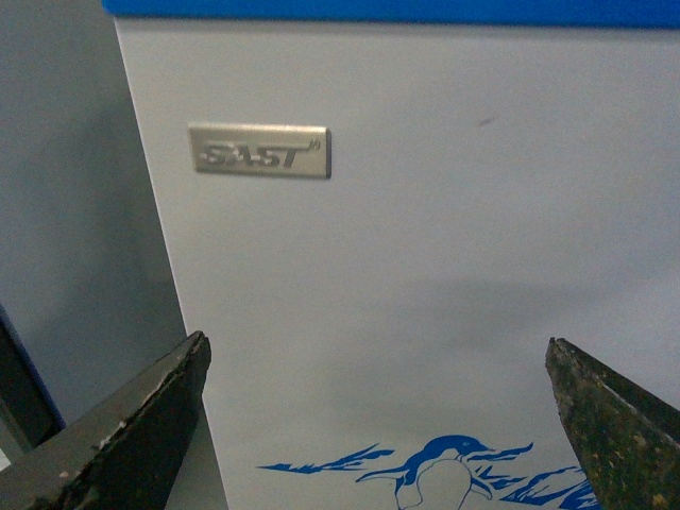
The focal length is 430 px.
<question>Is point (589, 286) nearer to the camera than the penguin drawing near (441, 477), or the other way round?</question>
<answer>point (589, 286)</answer>
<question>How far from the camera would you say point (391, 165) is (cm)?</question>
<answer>20.2 cm</answer>
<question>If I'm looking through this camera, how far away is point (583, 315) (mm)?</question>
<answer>234 mm</answer>
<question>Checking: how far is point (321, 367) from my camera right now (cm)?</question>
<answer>27.4 cm</answer>
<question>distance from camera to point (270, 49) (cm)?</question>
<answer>18.2 cm</answer>
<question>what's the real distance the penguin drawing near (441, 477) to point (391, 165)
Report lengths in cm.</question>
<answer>24.1 cm</answer>
